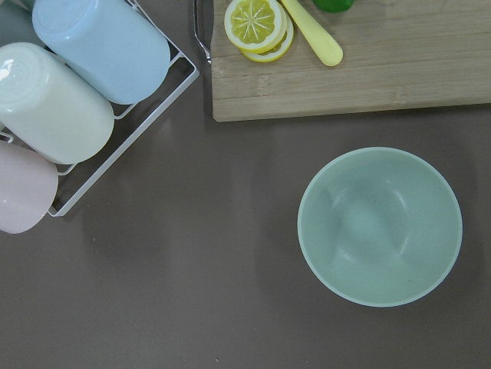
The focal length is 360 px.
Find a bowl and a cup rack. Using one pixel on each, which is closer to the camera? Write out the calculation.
Bowl: at (380, 218), depth ≈ 35.9 cm
Cup rack: at (77, 177), depth ≈ 40.5 cm
Compare the depths: 35.9 < 40.5
Closer to the camera: bowl
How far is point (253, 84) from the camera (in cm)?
37.1
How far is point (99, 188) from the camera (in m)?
0.41
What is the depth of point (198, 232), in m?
0.39
